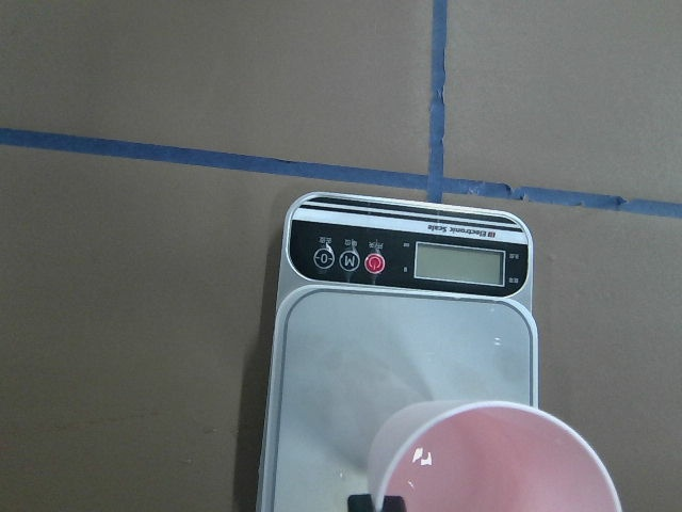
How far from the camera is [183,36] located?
1.017 feet

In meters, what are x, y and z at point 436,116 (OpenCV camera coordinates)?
(0.061, -0.092, 0.321)

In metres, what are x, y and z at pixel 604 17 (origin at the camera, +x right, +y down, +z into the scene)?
(0.184, -0.168, 0.344)

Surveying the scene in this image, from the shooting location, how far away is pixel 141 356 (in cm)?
28.3

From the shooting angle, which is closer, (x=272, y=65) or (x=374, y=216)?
(x=374, y=216)

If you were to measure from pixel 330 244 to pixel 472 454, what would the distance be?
13.3 centimetres

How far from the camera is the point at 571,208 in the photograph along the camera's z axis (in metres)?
0.324

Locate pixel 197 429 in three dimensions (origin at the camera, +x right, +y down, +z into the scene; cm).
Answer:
(-8.1, 9.6, 28.1)

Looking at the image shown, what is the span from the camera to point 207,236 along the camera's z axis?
0.969 ft

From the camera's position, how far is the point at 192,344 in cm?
28.7

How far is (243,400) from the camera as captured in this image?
285 millimetres

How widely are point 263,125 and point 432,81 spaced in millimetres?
114

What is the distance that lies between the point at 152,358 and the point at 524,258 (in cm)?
22.5

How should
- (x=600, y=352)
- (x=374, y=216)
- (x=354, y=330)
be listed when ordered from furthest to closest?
(x=600, y=352) > (x=374, y=216) > (x=354, y=330)

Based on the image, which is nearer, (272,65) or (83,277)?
(83,277)

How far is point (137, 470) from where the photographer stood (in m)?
0.275

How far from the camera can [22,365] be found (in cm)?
27.5

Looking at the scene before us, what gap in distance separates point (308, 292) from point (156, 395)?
0.347ft

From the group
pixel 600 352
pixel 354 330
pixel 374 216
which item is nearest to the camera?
pixel 354 330

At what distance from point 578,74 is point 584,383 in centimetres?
20.5

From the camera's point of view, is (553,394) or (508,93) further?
(508,93)

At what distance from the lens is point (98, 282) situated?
0.285 m

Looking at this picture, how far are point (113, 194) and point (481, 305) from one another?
223mm
